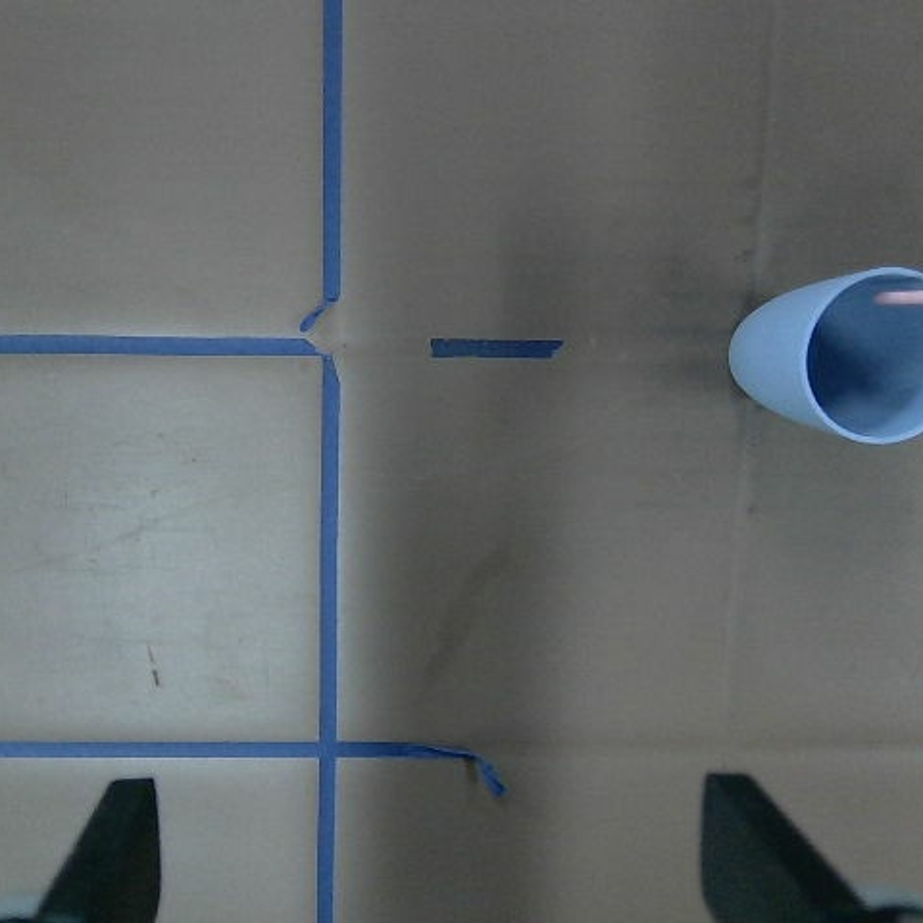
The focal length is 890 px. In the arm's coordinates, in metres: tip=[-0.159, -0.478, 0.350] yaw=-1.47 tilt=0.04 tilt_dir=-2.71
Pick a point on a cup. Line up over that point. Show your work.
Cup: pixel (850, 366)
Where the gripper would land: (381, 479)
Offset right in the image ≈ 0.252 m
Offset up in the image ≈ 0.062 m
Image right, in the arm's axes = (cos(yaw), sin(yaw)) = (cos(-1.47), sin(-1.47)) = (0.101, -0.995)
Image up, in the arm's axes = (-sin(yaw), cos(yaw)) = (0.995, 0.101)
Move = offset right * image right + offset up * image up = 0.252 * (0.101, -0.995) + 0.062 * (0.995, 0.101) = (0.087, -0.244) m
Goal = tip + move = (-0.159, -0.478) + (0.087, -0.244) = (-0.072, -0.722) m
Length of the move = sqrt(0.087^2 + (-0.244)^2) = 0.259 m
Lined up before moving (within 0.02 m)? 0.259 >= 0.02, so no
